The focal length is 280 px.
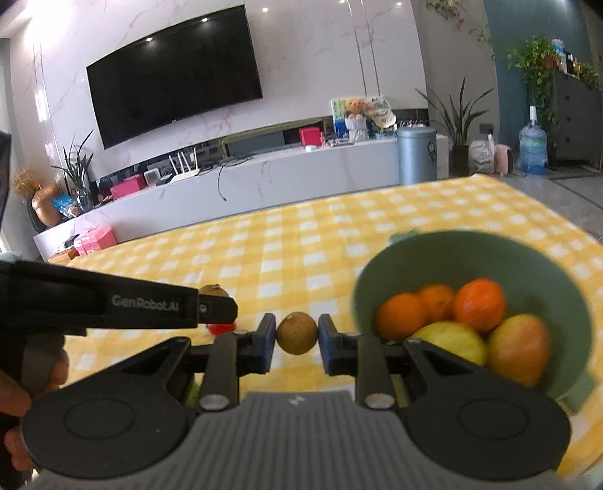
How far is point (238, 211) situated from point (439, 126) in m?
1.63

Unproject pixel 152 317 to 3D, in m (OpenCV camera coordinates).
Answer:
(-0.057, 0.024, 0.097)

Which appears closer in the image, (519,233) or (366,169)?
(519,233)

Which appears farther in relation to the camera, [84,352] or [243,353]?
[84,352]

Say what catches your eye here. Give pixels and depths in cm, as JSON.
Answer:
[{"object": "green bowl", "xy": [471, 256], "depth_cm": 24.0}, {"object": "television", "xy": [173, 75], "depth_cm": 143.4}]

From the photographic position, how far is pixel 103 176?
1.79 meters

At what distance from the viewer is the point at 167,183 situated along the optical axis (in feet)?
5.50

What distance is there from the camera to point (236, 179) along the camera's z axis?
5.462 ft

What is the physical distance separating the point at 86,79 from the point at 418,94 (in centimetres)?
249.9

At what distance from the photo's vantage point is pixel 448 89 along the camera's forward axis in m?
1.67

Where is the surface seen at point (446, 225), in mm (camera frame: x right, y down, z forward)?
(241, -48, 413)

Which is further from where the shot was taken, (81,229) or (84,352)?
(81,229)

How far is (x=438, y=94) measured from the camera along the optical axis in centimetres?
169.4

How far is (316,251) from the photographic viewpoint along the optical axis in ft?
1.36

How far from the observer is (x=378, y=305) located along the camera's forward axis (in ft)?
0.75

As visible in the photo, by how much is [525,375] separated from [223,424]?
199 millimetres

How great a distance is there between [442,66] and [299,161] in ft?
4.58

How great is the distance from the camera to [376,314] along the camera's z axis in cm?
22.3
